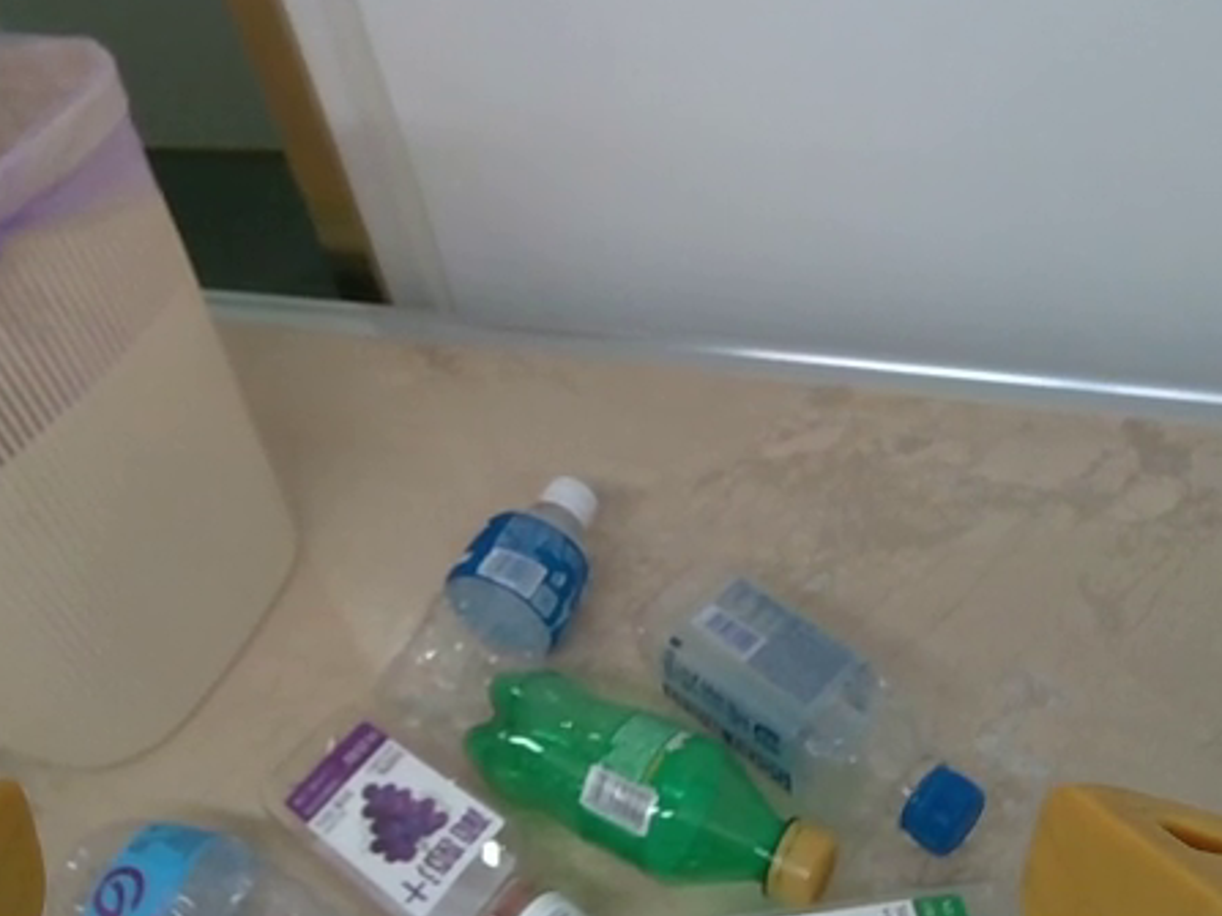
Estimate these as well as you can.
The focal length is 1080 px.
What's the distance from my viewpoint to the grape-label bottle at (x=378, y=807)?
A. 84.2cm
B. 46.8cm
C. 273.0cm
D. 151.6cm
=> B
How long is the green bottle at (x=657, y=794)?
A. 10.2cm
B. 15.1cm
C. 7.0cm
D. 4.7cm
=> B
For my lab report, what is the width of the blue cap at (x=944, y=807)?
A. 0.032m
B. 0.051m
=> A
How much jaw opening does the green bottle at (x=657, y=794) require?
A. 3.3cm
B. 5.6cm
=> B
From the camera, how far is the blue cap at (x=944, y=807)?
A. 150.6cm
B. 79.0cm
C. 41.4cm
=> C
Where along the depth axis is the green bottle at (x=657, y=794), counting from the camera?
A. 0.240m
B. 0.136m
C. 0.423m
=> C
